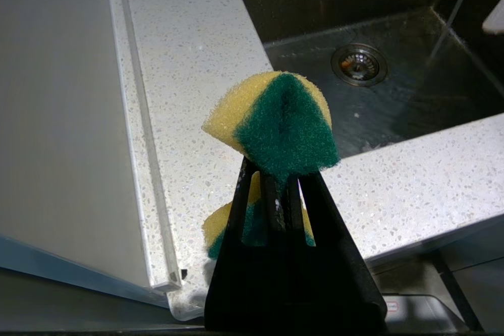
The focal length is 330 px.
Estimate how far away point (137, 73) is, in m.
0.395
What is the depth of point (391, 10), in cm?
73.3
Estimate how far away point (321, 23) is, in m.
0.709
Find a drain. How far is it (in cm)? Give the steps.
Location: (359, 66)
Endpoints: (331, 65), (386, 65)
Size in the image = 386 − 331 = 55 px
Physical size ≈ 11.7 cm
Distance = focal length × physical size / size in the image = 330 × 11.7 / 55 = 70.2 cm
